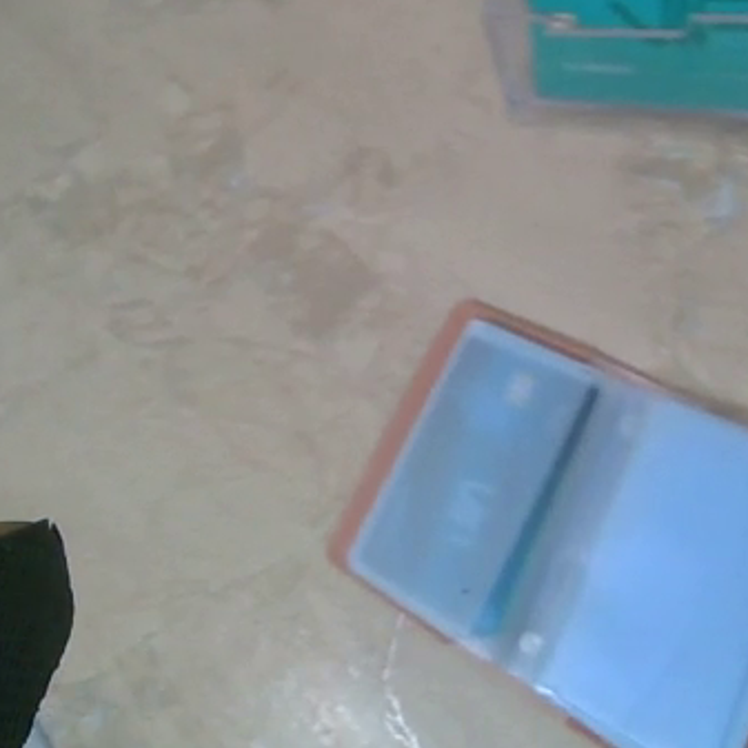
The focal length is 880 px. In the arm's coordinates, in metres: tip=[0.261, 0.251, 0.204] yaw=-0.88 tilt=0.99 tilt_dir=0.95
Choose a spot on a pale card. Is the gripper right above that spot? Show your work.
Pale card: pixel (484, 480)
Spot straight below the gripper: (724, 649)
Gap right in the image: about -0.072 m
Gap up in the image: about 0.053 m
Image right, in the arm's axes = (cos(yaw), sin(yaw)) = (cos(-0.88), sin(-0.88)) = (0.637, -0.771)
Image up, in the arm's axes = (-sin(yaw), cos(yaw)) = (0.771, 0.637)
Move = gap right * image right + gap up * image up = -0.072 * (0.637, -0.771) + 0.053 * (0.771, 0.637) = (-0.005, 0.089) m
Goal = tip + move = (0.261, 0.251) + (-0.005, 0.089) = (0.256, 0.340) m
Length of the move = sqrt((-0.005)^2 + 0.089^2) = 0.089 m
Lined up (within 0.02 m)? 0.089 >= 0.02, so no
